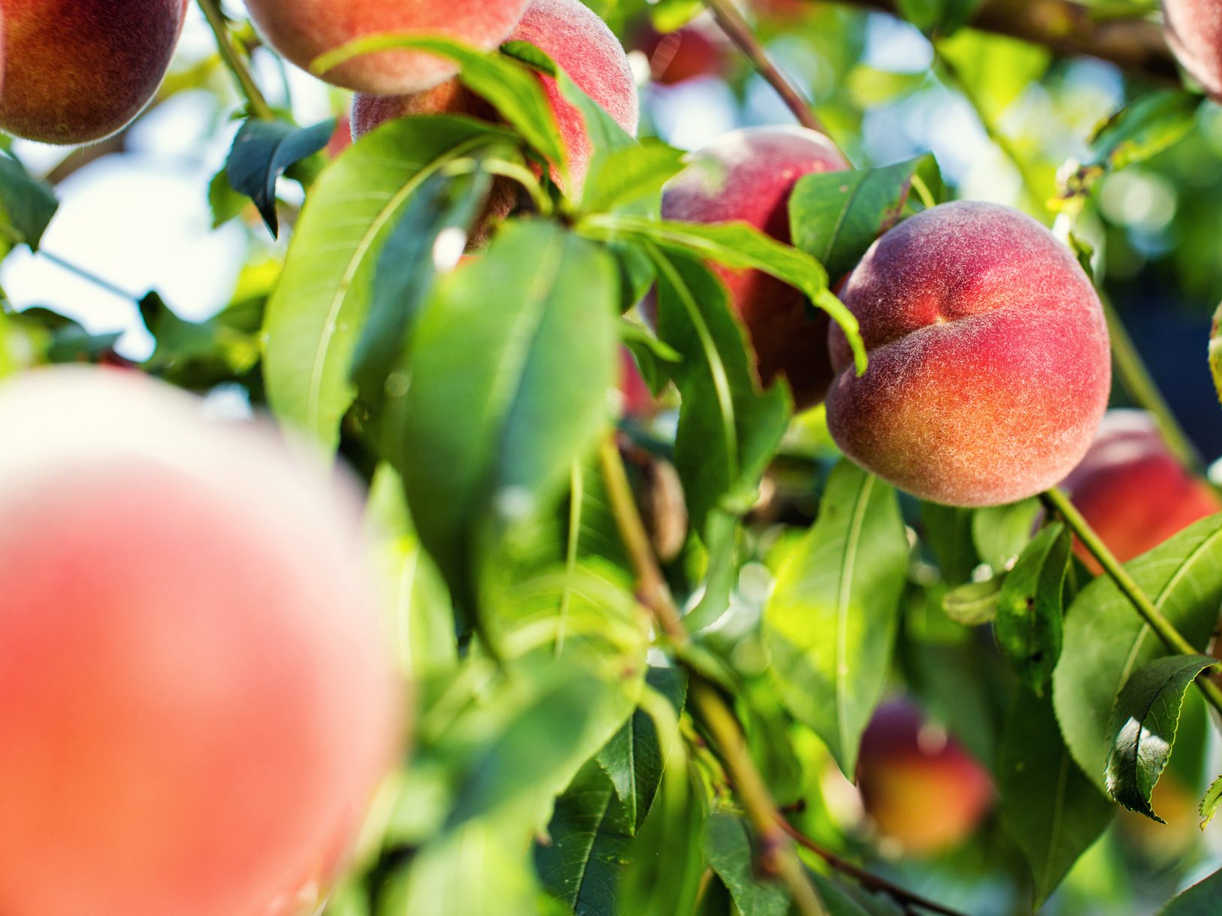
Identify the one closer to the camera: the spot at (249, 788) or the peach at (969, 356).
the spot at (249, 788)

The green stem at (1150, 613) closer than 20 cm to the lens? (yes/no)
no

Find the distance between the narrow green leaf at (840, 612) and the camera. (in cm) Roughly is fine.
45 cm

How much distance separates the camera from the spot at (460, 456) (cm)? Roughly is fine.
27 cm

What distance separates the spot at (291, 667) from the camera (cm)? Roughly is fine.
26 cm

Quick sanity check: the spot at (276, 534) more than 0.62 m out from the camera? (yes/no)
no

